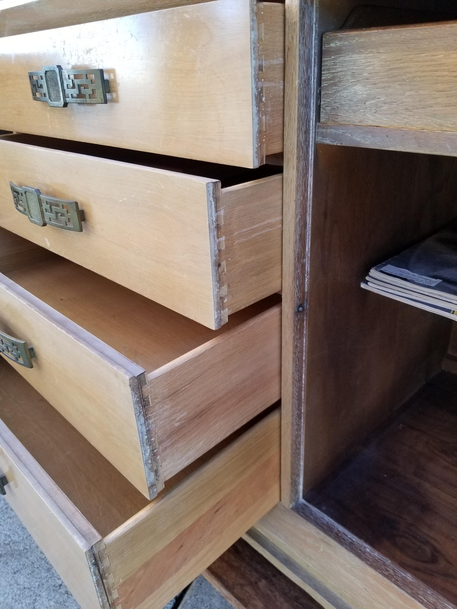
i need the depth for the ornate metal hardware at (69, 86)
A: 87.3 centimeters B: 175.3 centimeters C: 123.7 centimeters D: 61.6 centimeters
A: 87.3 centimeters
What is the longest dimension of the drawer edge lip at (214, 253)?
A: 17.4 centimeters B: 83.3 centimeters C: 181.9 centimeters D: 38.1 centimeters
A: 17.4 centimeters
